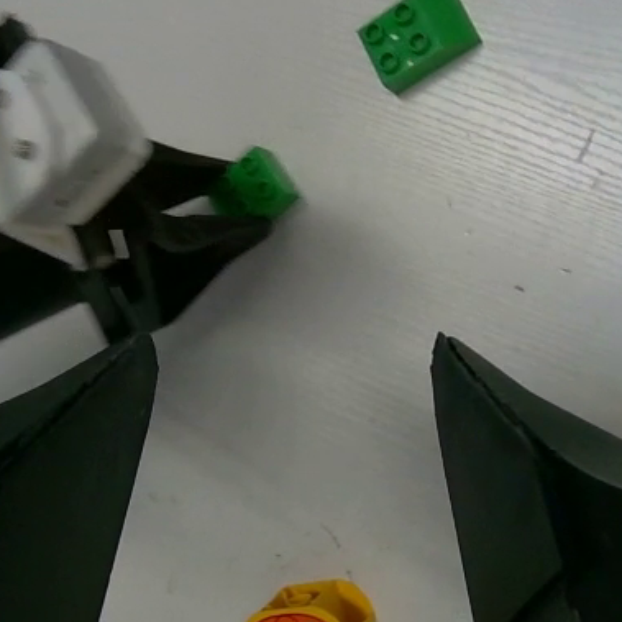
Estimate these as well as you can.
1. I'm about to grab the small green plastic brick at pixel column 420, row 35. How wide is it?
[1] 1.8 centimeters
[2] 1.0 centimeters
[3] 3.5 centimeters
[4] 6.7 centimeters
3
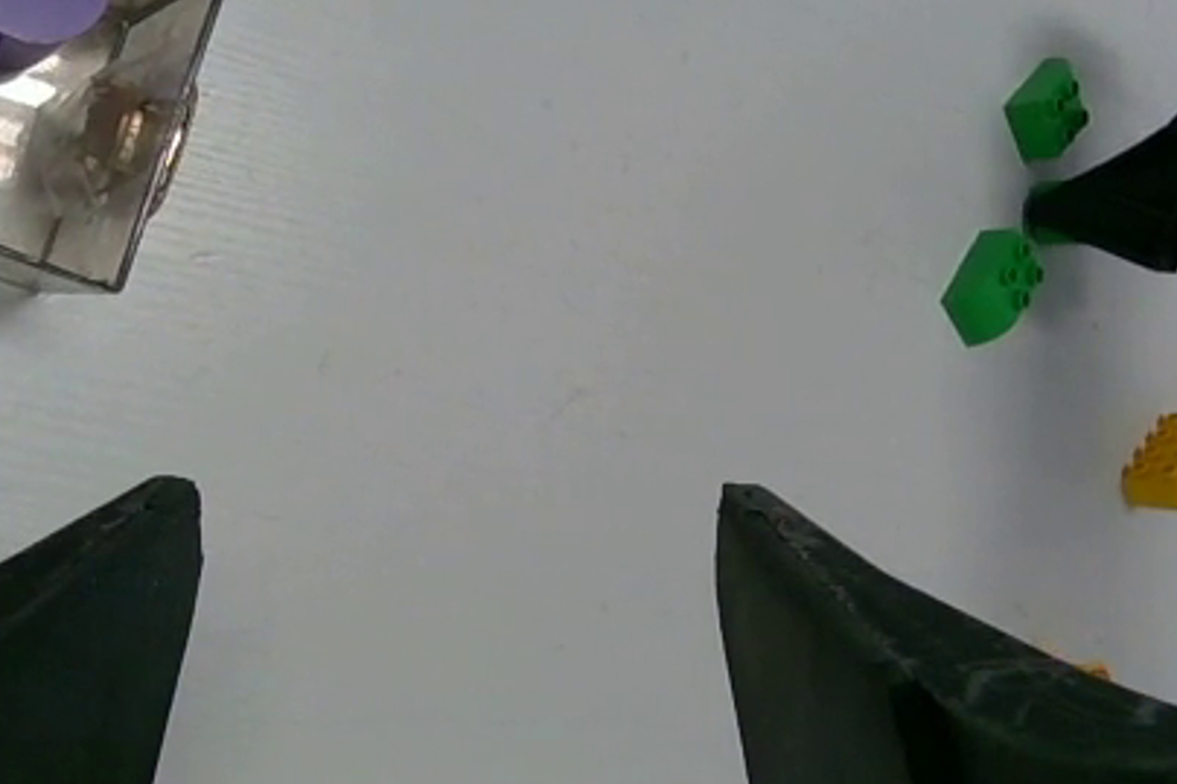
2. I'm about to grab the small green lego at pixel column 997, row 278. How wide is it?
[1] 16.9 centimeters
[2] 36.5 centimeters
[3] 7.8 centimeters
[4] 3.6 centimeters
4
